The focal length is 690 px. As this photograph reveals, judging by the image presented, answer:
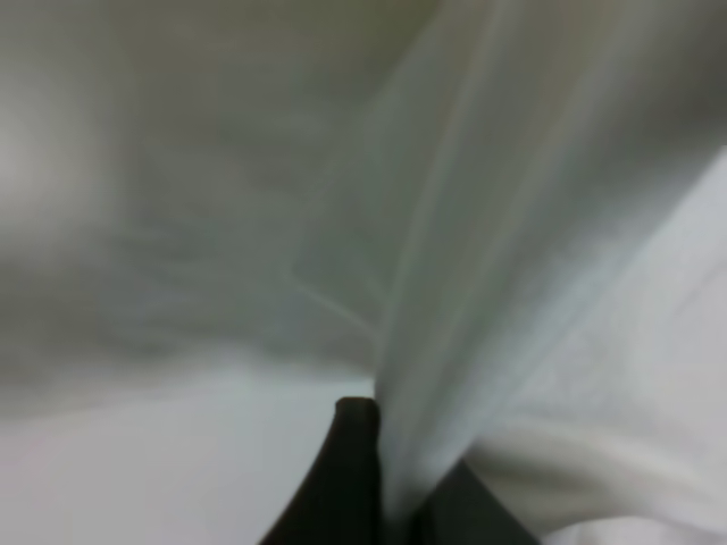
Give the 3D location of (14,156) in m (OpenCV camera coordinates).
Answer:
(-0.079, -0.026, 0.158)

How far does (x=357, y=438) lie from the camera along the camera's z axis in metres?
0.100

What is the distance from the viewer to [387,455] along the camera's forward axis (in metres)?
0.098

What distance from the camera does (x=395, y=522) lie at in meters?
0.083

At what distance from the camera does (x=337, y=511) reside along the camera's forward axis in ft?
0.270

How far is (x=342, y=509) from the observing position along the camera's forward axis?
0.083 metres

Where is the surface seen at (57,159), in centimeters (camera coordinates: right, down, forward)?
(-7.1, -2.6, 16.1)

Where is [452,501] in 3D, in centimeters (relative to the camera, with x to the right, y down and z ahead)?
(1.1, 2.9, 8.8)

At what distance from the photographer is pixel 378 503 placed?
87 millimetres

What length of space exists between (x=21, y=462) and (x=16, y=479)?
0.010 meters

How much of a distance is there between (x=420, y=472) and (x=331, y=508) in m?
0.016

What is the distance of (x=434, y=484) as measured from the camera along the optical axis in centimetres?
9.3

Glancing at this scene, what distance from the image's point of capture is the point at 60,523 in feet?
0.846

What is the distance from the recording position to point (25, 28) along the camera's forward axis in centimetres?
13.8

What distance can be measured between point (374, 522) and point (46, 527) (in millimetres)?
221
